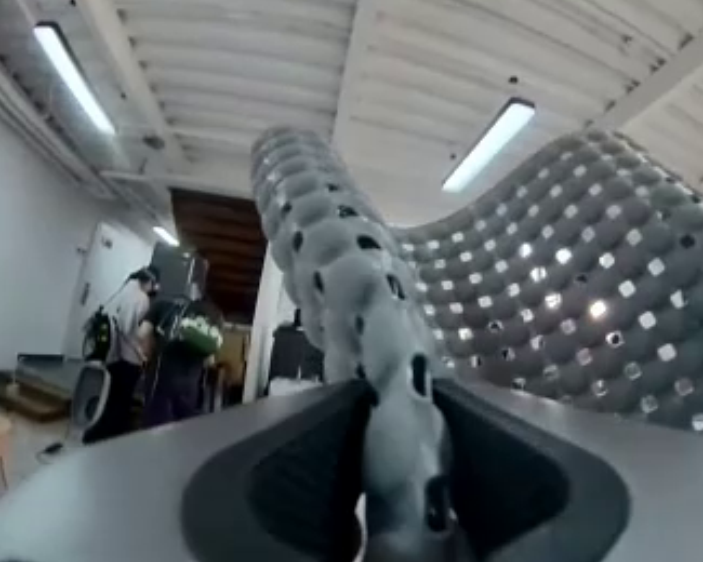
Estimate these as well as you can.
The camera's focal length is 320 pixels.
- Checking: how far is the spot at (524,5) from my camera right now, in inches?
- I'd estimate 46.3 in.
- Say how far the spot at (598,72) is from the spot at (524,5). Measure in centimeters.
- The distance is about 74.9 cm.
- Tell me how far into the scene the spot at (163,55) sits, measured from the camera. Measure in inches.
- The spot at (163,55) sits about 73.9 in away.
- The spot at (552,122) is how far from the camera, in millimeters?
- About 2000 mm from the camera.
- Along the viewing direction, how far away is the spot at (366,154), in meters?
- Looks like 2.854 m.
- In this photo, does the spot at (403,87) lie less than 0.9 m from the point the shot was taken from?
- no
